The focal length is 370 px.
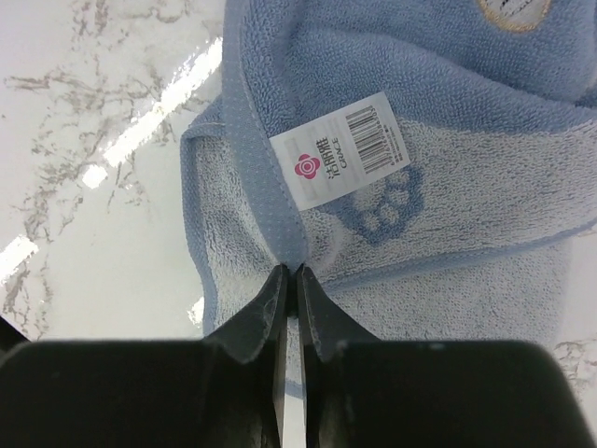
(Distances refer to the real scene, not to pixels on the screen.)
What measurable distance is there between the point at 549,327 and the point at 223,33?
19.7 centimetres

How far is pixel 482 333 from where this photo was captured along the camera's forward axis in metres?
0.167

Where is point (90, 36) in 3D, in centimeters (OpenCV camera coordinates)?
(-8.7, -7.9, 15.2)

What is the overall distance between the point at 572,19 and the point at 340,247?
125 millimetres

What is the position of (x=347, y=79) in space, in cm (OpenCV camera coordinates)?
(2.0, -5.7, 14.4)

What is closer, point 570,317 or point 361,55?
point 361,55

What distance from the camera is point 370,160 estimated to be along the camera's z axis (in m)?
0.145

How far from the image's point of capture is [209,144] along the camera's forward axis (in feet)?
0.520

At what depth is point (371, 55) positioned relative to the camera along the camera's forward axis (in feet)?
0.464

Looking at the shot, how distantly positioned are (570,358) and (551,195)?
140 millimetres

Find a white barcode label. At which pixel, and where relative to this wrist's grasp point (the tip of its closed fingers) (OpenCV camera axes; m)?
(340, 147), offset (0.019, -0.051, -0.006)

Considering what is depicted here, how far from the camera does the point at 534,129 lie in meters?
0.141

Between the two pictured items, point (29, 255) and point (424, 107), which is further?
point (29, 255)

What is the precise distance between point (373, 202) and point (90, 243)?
13.4cm

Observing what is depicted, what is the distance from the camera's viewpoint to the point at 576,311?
0.617 ft

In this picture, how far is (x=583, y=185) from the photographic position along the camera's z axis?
14.5 cm

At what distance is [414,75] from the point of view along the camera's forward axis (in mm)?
140

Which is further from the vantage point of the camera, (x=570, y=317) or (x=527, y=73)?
(x=570, y=317)
